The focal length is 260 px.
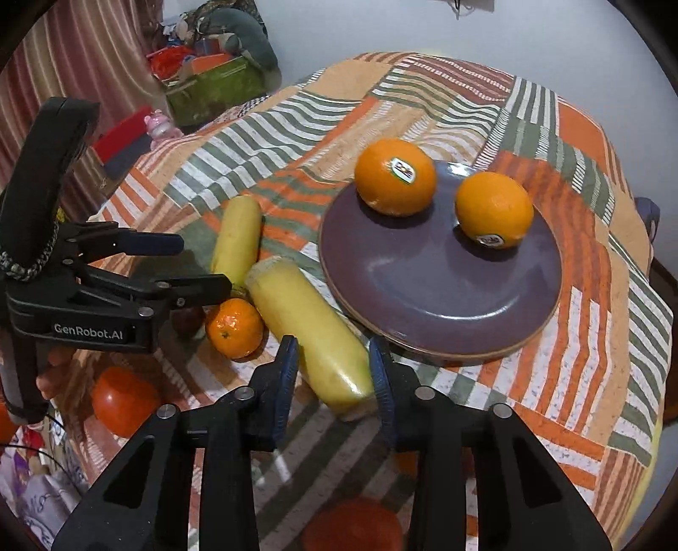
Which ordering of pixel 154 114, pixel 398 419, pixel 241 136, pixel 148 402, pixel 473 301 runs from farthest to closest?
1. pixel 154 114
2. pixel 241 136
3. pixel 473 301
4. pixel 148 402
5. pixel 398 419

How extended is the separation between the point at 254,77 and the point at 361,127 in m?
1.393

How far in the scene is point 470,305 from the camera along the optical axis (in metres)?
0.156

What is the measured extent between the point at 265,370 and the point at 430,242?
0.511 feet

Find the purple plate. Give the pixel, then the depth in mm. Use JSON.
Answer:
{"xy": [424, 288], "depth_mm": 170}

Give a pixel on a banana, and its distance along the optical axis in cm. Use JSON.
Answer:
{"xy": [307, 326], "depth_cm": 13.0}

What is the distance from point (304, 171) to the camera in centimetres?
26.3

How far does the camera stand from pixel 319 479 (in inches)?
4.34

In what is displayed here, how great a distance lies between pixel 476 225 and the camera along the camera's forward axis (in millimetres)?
162

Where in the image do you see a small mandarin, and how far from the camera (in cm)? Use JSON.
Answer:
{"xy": [234, 327], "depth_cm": 14.3}

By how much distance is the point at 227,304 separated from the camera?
15.2 cm

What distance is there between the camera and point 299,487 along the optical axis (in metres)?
0.108

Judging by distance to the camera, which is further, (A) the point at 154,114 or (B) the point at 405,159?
(A) the point at 154,114

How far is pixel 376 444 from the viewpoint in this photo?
0.386 feet

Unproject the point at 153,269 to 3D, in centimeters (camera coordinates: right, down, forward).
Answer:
(-16.0, -1.1, 19.7)

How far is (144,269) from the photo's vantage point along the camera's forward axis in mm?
196

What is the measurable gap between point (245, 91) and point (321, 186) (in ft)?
4.689

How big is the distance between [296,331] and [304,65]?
5.115 feet

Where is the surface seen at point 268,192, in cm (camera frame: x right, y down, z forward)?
(-6.6, -9.3, 25.7)

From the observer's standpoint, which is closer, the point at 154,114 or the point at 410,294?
the point at 410,294
